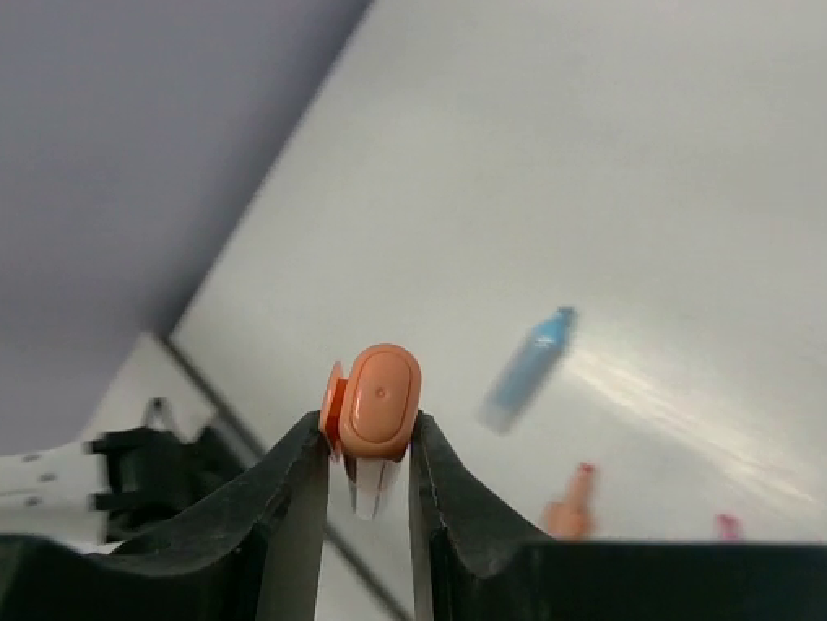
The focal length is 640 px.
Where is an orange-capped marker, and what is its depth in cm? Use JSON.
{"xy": [567, 517], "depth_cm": 40.7}
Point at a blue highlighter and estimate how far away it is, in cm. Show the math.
Position in the image: (532, 363)
Opposite edges: (488, 427), (570, 308)
Span in the image = √((570 - 488)² + (427 - 308)²) = 145 px
Real span ≈ 10.5 cm
Distance from the camera = focal length × real span / span in the image = 640 × 10.5 / 145 = 46.3 cm
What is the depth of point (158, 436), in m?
0.520
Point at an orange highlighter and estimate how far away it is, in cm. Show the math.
Position in the image: (369, 408)
Opposite edges: (320, 417), (410, 440)
Span in the image = √((410 - 320)² + (440 - 417)²) = 93 px
Real span ≈ 1.9 cm
Distance from the camera = focal length × real span / span in the image = 640 × 1.9 / 93 = 13.1 cm
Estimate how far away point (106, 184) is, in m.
0.682
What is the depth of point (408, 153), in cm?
61.0
